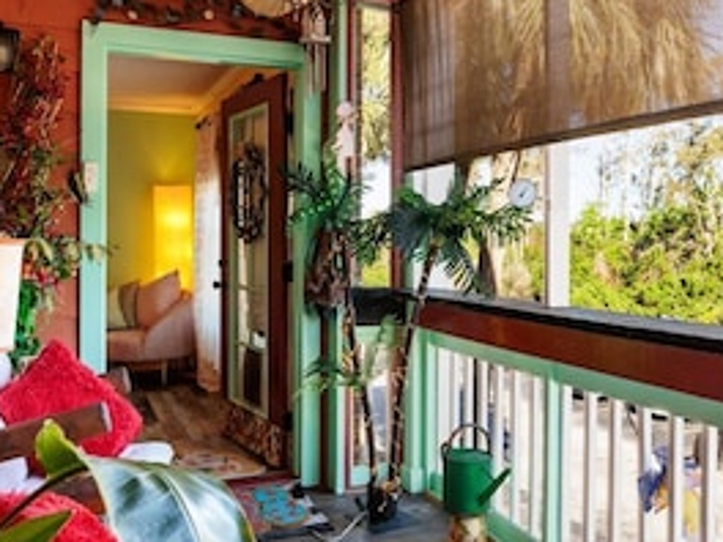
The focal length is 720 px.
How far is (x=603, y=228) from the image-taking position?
2.89 m

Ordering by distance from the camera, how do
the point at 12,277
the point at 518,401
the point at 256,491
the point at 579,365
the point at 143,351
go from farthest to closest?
the point at 143,351 → the point at 256,491 → the point at 518,401 → the point at 579,365 → the point at 12,277

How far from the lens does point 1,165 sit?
3.30m

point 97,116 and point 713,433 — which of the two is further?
point 97,116

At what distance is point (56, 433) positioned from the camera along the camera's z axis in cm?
75

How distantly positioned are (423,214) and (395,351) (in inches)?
33.2

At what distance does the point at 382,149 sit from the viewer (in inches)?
146

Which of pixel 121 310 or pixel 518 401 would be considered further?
pixel 121 310

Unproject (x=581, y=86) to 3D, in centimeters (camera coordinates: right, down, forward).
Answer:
(76, -64, 247)

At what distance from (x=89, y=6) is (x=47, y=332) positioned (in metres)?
1.62

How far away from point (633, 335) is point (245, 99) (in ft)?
9.86

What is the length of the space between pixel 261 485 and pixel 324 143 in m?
1.80

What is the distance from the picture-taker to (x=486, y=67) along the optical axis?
3.01 m

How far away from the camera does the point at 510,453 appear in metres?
3.03

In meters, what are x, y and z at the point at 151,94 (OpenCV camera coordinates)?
(-1.84, -1.55, 6.32)

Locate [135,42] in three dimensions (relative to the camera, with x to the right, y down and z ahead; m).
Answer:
(-1.13, -1.15, 3.61)

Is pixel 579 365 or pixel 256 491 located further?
pixel 256 491

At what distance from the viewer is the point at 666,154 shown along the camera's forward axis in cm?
261

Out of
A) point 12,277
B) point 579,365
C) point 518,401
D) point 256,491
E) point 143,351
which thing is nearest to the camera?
point 12,277

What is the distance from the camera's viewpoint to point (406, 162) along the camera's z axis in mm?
3630

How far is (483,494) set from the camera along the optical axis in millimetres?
2946

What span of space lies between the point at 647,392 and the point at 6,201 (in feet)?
9.23

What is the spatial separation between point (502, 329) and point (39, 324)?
2182 millimetres
